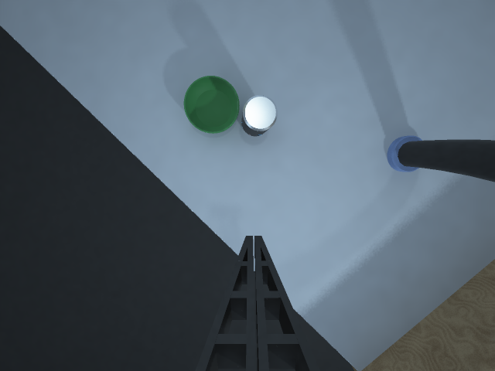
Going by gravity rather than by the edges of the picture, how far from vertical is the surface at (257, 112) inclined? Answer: 90 degrees.
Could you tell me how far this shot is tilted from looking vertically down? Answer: 8 degrees.
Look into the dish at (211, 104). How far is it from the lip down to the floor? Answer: 3.6 cm.
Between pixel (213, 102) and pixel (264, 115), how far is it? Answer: 16.8 cm.
